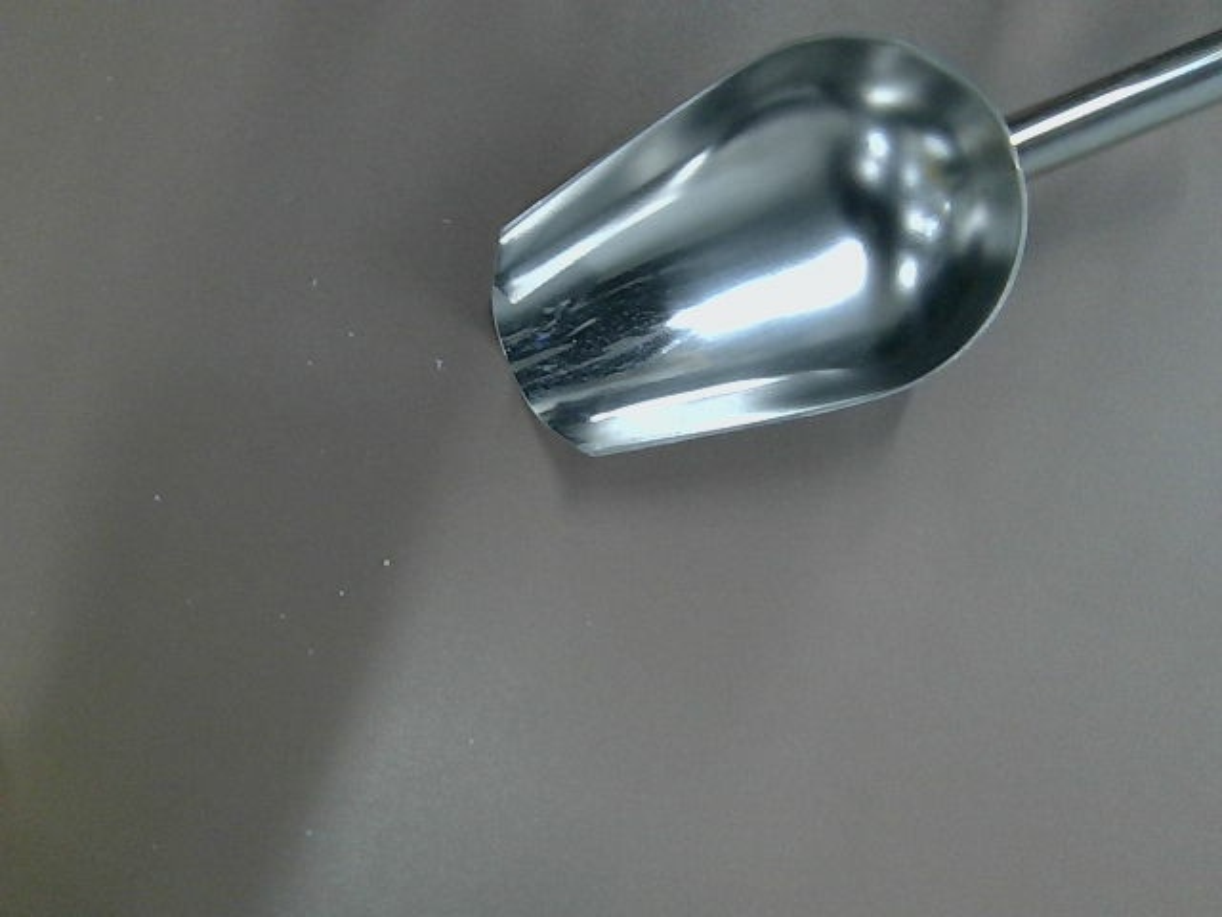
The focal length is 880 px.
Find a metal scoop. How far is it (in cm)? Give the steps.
Pixel: (764, 251)
Edges: (779, 49), (953, 357)
Apparent size = sqrt((953 - 779)**2 + (357 - 49)**2) = 354 px
True size ~ 9.5 cm
Depth = focal length * true size / apparent size = 880 * 9.5 / 354 = 23.6 cm
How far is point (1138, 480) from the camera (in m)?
0.286
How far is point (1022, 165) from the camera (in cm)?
23.6
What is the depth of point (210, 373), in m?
0.263
